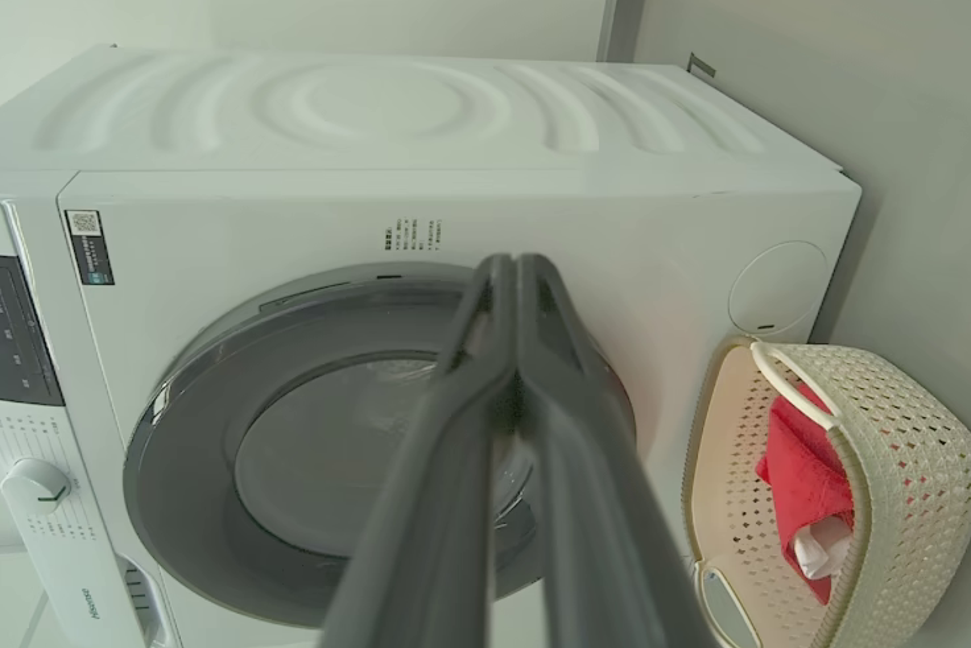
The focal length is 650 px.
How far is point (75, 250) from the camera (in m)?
0.451
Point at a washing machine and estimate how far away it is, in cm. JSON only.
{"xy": [203, 227], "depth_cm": 47.3}
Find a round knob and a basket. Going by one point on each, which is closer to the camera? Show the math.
Round knob: pixel (33, 485), depth ≈ 52.7 cm
Basket: pixel (742, 590), depth ≈ 61.8 cm
Comparison: 52.7 < 61.8
Closer to the camera: round knob
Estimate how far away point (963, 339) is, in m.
0.494
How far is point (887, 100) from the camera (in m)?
0.579
